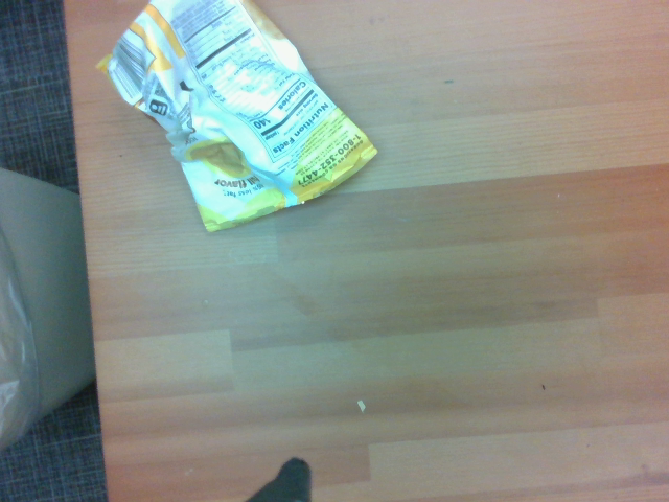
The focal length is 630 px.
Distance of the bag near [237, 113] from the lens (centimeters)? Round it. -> 41 cm
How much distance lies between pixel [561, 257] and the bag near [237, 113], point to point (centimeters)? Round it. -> 25 cm
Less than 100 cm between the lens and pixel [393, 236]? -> Yes
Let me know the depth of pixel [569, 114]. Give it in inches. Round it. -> 18 in
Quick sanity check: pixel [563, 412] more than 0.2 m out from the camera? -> Yes
